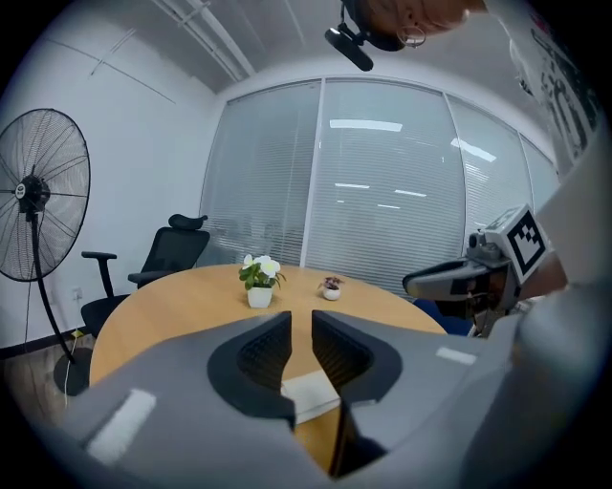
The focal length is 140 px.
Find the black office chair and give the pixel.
(x=168, y=252)

